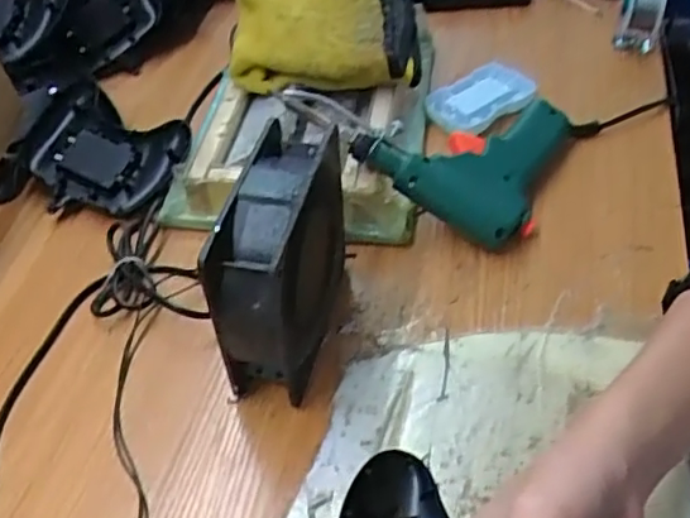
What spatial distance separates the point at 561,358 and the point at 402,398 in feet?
0.33

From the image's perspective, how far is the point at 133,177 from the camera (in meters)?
0.55

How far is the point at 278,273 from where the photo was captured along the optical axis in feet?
1.12

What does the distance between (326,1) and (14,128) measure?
0.907 feet

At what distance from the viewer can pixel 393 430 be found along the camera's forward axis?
0.41m

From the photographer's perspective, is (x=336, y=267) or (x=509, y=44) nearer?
(x=336, y=267)

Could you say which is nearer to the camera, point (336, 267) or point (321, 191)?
point (321, 191)

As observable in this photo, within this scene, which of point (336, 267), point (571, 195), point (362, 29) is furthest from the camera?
point (362, 29)

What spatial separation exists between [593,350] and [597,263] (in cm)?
7.5

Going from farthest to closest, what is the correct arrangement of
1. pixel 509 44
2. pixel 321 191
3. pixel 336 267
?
pixel 509 44
pixel 336 267
pixel 321 191

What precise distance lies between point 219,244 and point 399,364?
0.465 feet

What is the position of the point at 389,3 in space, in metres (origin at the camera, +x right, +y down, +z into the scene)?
(0.039, -0.223, 0.638)

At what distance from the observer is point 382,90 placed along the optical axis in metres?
0.56

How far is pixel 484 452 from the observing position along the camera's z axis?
1.299ft

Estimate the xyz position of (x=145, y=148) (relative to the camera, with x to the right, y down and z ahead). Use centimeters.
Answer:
(-15.1, -8.4, 55.7)

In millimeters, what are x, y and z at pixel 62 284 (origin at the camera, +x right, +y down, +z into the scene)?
(-200, 18, 519)

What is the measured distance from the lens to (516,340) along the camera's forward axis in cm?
44.6

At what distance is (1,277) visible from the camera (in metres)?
0.54

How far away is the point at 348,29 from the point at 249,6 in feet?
0.29

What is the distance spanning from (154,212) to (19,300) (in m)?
0.11

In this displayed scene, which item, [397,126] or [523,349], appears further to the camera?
[397,126]

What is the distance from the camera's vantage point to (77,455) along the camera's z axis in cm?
40.4

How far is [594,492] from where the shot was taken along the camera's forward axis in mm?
270
